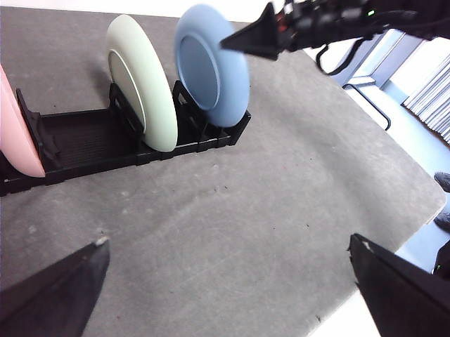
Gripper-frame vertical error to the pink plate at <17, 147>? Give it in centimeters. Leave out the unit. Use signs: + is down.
2.2
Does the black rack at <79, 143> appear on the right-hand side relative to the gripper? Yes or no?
no
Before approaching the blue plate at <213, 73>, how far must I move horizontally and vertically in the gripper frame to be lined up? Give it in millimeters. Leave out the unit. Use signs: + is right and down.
[-25, -39]
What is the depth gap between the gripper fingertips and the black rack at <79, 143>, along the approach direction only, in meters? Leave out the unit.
0.367
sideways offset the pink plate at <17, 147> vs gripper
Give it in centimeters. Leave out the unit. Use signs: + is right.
-21.4
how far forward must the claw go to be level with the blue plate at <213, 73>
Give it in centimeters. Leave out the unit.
37.1
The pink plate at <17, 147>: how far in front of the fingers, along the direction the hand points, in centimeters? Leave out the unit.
20.3
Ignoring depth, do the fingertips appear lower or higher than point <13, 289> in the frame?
higher
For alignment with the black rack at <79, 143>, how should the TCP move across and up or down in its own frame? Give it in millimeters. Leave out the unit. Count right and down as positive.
[-232, 64]
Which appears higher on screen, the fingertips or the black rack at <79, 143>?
the black rack at <79, 143>
